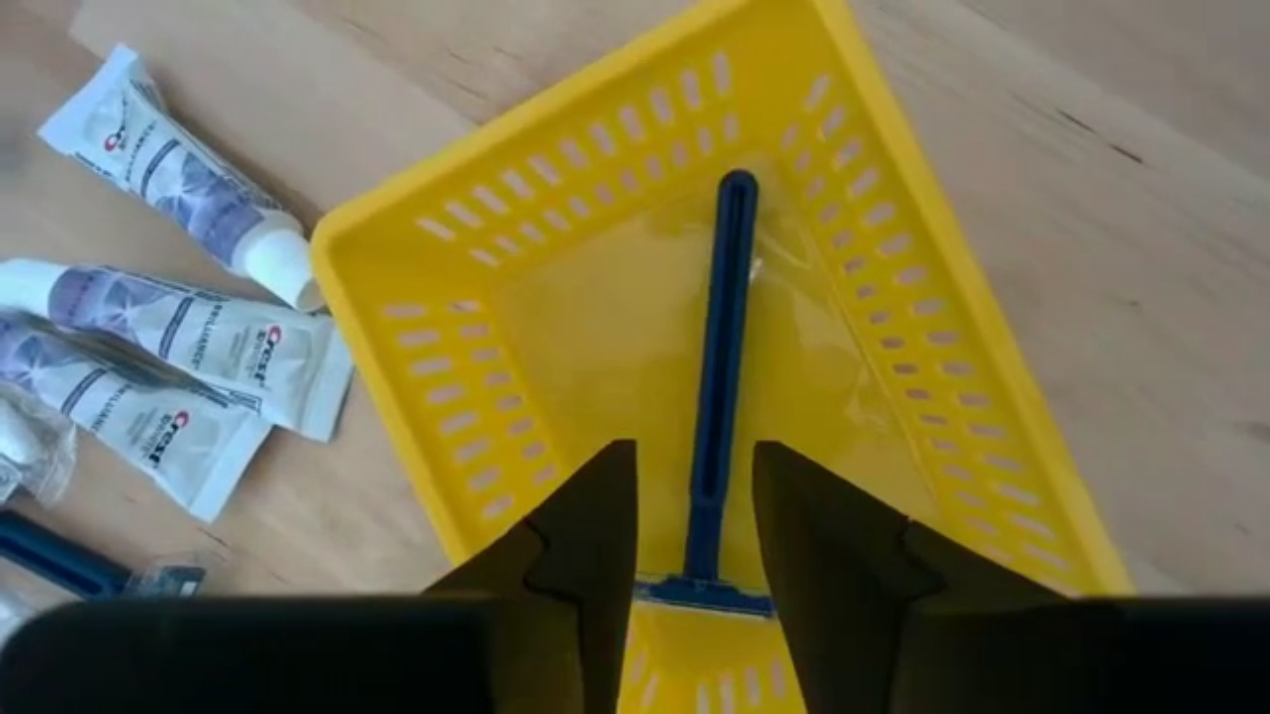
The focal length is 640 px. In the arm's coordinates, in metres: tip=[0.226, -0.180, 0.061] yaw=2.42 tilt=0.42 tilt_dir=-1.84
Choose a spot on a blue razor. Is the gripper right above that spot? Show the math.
Blue razor: at (719, 359)
Spot straight below the gripper: (723, 441)
Offset right in the image ≈ -0.001 m
Offset up in the image ≈ 0.022 m
Image right, in the arm's axes = (cos(yaw), sin(yaw)) = (cos(2.42), sin(2.42)) = (-0.751, 0.661)
Image up, in the arm's axes = (-sin(yaw), cos(yaw)) = (-0.661, -0.751)
Move = offset right × image right + offset up × image up = -0.001 × (-0.751, 0.661) + 0.022 × (-0.661, -0.751) = (-0.014, -0.017) m
New position = tip + move = (0.226, -0.180) + (-0.014, -0.017) = (0.212, -0.197) m
Length of the move = √((-0.014)² + (-0.017)²) = 0.022 m
Lined up (within 0.02 m)? 0.022 ≥ 0.02, so no
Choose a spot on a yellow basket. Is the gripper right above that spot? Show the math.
Yellow basket: at (397, 219)
Spot straight below the gripper: (723, 441)
Offset right in the image ≈ -0.063 m
Offset up in the image ≈ 0.049 m
Image right, in the arm's axes = (cos(yaw), sin(yaw)) = (cos(2.42), sin(2.42)) = (-0.751, 0.661)
Image up, in the arm's axes = (-sin(yaw), cos(yaw)) = (-0.661, -0.751)
Move = offset right × image right + offset up × image up = -0.063 × (-0.751, 0.661) + 0.049 × (-0.661, -0.751) = (0.015, -0.078) m
New position = tip + move = (0.226, -0.180) + (0.015, -0.078) = (0.241, -0.258) m
Length of the move = √(0.015² + (-0.078)²) = 0.079 m
Lined up (within 0.02 m)? 0.079 ≥ 0.02, so no
